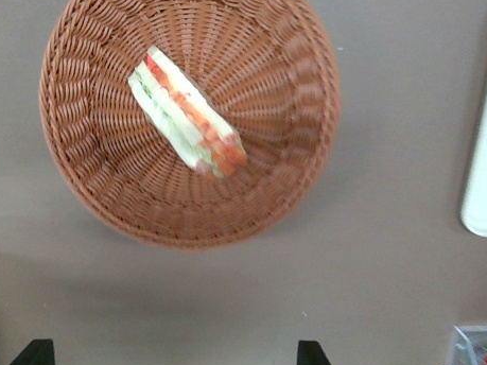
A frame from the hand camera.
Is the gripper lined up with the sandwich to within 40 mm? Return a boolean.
False

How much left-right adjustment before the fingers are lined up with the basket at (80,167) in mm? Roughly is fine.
Left by 125 mm.

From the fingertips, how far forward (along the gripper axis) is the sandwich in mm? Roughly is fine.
Approx. 229 mm.

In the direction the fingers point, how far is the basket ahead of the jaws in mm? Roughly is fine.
Approx. 289 mm.

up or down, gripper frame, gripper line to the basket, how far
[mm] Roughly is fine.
Up by 56 mm.

